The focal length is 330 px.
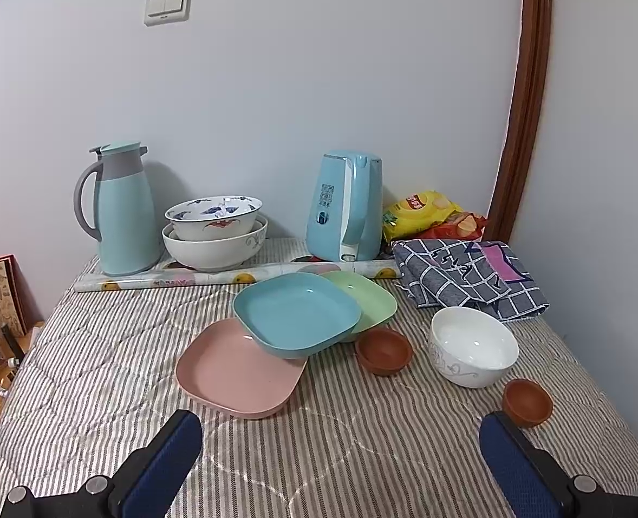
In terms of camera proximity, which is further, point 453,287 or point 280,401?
point 453,287

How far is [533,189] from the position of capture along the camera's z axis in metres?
0.681

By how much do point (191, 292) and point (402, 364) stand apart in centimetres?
35.2

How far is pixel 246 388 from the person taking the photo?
1.132 feet

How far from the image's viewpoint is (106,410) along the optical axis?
0.298 meters

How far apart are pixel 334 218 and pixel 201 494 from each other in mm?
471

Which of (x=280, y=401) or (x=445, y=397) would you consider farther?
(x=445, y=397)

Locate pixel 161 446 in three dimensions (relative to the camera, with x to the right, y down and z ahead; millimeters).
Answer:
(-46, 51, 75)

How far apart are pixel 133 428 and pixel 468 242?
23.94 inches

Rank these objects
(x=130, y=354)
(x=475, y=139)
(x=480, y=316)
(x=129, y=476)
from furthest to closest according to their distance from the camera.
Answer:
(x=475, y=139), (x=480, y=316), (x=130, y=354), (x=129, y=476)

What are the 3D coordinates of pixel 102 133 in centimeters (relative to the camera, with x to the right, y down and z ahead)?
(-45.1, -28.5, 55.6)

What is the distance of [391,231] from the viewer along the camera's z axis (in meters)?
0.657

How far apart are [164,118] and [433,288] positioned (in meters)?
0.598

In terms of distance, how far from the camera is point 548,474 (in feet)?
0.184

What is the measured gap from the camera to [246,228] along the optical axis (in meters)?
0.563

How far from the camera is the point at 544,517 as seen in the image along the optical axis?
0.048 metres

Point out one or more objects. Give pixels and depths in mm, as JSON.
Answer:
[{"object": "blue plate", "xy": [296, 316], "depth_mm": 421}, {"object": "blue thermos jug", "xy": [123, 210], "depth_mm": 511}, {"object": "folded checked cloth", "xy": [472, 278], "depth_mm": 546}, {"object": "rolled sheet", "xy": [217, 278], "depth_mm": 533}, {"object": "white bowl", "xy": [473, 346], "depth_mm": 406}, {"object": "green plate", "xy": [375, 300], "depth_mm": 507}]

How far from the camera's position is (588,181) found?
506mm
